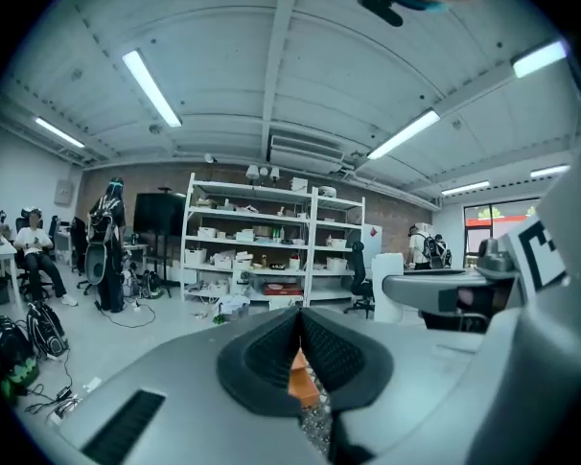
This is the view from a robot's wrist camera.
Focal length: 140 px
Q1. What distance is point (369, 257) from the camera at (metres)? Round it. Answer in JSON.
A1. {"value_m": 2.51}

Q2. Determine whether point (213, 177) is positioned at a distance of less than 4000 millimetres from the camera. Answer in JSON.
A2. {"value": true}

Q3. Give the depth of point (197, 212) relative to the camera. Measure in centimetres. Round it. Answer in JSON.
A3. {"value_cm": 211}

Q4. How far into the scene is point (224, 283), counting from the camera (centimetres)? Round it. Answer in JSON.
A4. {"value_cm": 213}

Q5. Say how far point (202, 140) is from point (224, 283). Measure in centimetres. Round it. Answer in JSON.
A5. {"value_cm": 274}

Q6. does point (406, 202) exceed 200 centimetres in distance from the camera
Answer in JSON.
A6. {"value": true}

